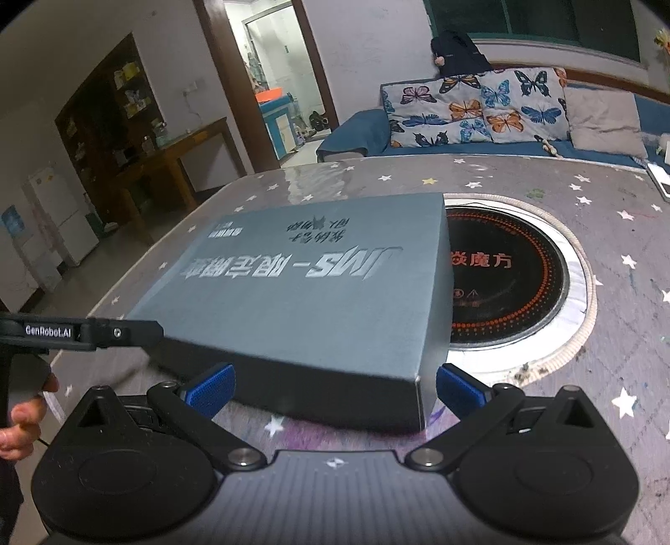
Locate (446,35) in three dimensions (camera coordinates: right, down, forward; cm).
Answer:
(67.0, -151.3, 131.9)

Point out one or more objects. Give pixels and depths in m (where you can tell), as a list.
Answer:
- round cooktop (514,276): 0.272 m
- open doorway (276,83)

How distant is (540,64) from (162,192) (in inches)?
151.32

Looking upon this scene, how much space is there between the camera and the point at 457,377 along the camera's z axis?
0.108m

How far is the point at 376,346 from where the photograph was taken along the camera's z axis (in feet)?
0.531

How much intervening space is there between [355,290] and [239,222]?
0.199 meters

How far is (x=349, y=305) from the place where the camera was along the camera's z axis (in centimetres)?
19.1

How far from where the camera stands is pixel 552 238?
29.5cm

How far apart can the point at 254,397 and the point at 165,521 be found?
19.5cm

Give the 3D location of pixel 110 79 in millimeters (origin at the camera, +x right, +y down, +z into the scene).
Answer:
(-2381, -2211, 2098)

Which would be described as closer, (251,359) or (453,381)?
(453,381)

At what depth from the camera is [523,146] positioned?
130.9cm

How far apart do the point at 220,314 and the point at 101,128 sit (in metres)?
4.519

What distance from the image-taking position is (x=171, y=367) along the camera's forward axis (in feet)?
0.890

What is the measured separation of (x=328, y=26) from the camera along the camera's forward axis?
1.532m

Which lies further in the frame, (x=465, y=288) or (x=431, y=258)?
(x=465, y=288)

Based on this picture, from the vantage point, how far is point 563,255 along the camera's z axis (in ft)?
0.897

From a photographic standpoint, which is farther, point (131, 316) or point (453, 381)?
point (131, 316)
